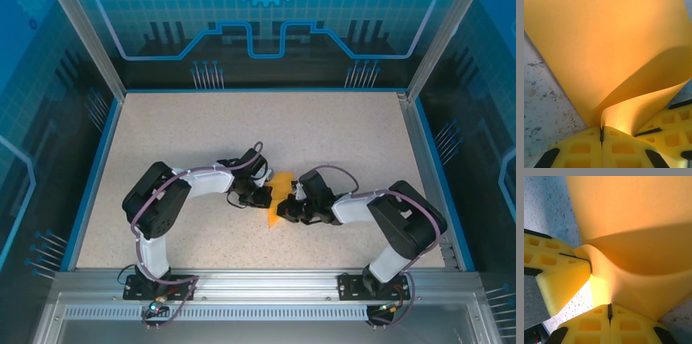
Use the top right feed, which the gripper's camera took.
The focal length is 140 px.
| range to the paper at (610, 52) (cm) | 8 |
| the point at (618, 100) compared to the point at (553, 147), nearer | point at (553, 147) |
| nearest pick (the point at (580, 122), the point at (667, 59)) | point at (580, 122) |
